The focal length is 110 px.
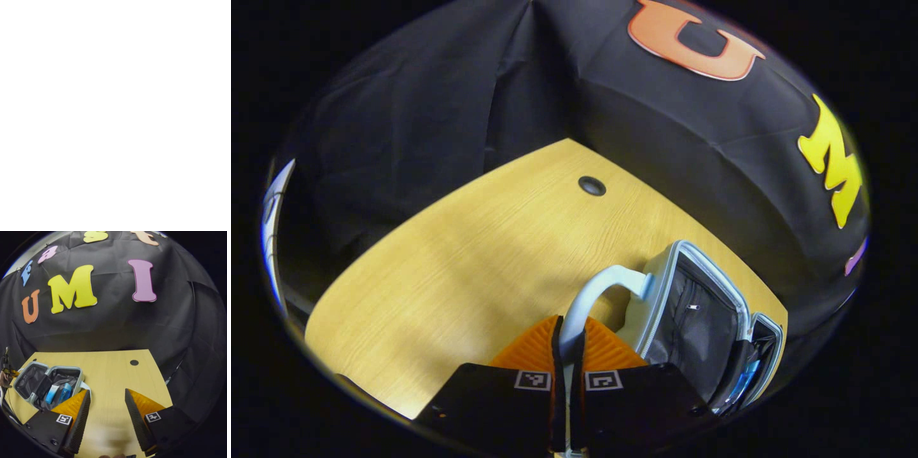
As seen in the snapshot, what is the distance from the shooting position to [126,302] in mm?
635

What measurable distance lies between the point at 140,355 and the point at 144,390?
0.317 m

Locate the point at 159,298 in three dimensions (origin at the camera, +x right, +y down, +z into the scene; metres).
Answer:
(0.314, -0.352, 0.609)

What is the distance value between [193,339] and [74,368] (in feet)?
3.080

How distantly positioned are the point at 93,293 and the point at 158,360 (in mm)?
771

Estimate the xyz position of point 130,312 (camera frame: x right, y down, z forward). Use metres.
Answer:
(0.113, -0.239, 0.665)

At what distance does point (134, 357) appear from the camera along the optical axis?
0.715 m

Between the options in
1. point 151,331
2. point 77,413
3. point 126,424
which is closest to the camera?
point 77,413

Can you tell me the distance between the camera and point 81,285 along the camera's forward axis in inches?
22.78

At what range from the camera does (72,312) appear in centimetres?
67.0

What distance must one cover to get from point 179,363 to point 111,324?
0.748 m

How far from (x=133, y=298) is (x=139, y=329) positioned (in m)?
0.249

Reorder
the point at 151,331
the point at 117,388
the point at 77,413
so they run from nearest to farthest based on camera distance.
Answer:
the point at 77,413, the point at 117,388, the point at 151,331

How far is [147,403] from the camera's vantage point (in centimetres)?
10.0

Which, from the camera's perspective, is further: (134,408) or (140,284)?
(140,284)

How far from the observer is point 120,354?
29.66 inches

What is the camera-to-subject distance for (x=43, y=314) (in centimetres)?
66.7

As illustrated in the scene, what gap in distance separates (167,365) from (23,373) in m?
1.144

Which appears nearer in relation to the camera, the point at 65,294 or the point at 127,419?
the point at 127,419

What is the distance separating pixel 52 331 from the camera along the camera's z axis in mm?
734

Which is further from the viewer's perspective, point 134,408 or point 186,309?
point 186,309

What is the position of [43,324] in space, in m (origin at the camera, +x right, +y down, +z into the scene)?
(-0.557, -0.197, 0.711)

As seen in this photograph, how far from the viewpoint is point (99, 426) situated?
0.947ft
